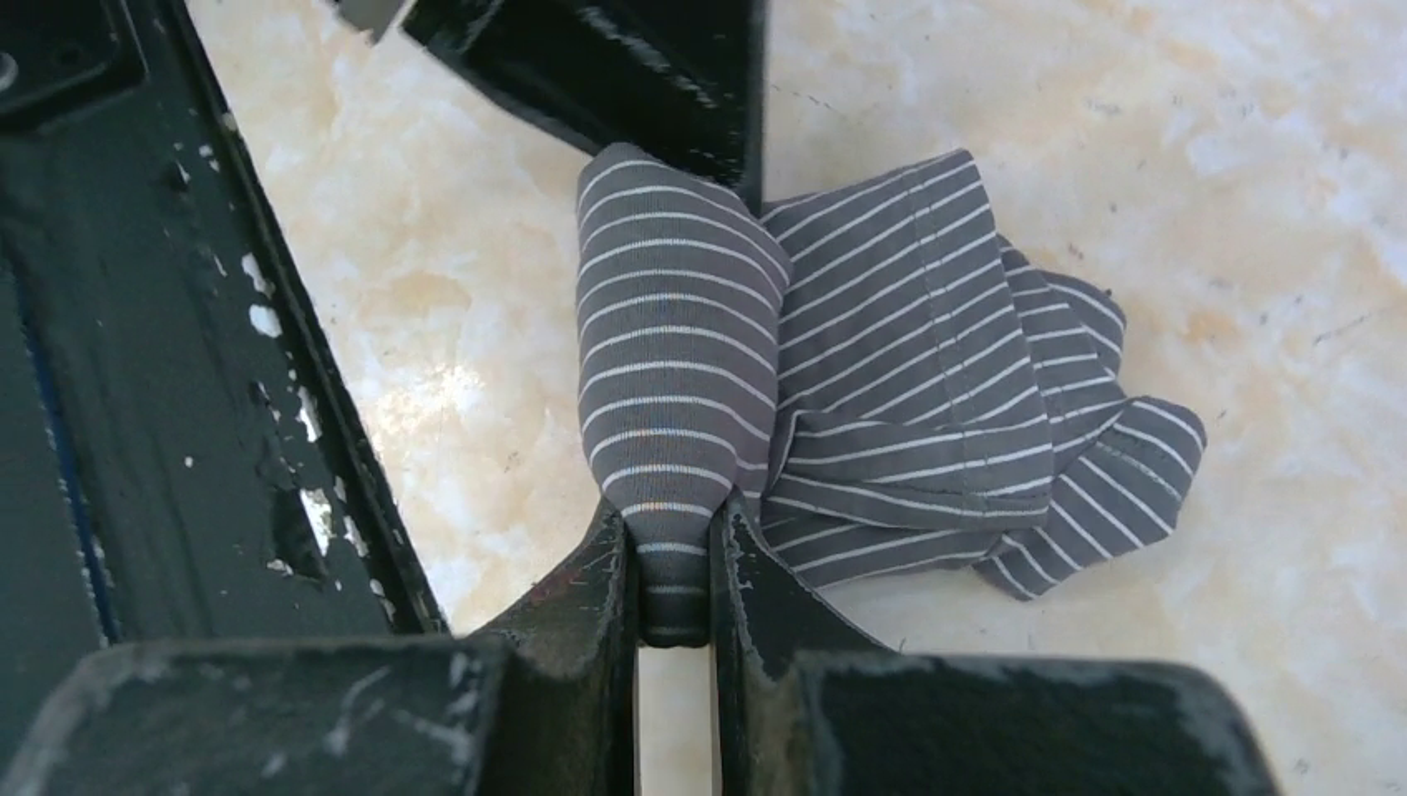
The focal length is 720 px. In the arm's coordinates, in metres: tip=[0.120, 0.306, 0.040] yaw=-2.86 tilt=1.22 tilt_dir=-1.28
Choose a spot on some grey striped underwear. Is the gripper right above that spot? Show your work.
Grey striped underwear: at (842, 364)
Where the gripper would land: (685, 501)
Error right in the picture: about 0.036 m
Error up in the picture: about 0.034 m
Picture right, in the arm's axes = (cos(yaw), sin(yaw)) = (cos(-2.86), sin(-2.86)) = (-0.961, -0.278)
Picture up, in the arm's axes = (-sin(yaw), cos(yaw)) = (0.278, -0.961)
Move = error right * picture right + error up * picture up = 0.036 * (-0.961, -0.278) + 0.034 * (0.278, -0.961) = (-0.025, -0.043) m
Goal = tip + move = (0.120, 0.306) + (-0.025, -0.043) = (0.095, 0.263) m
Distance to move = sqrt((-0.025)^2 + (-0.043)^2) = 0.050 m
Lined up (within 0.02 m)? 0.050 >= 0.02, so no
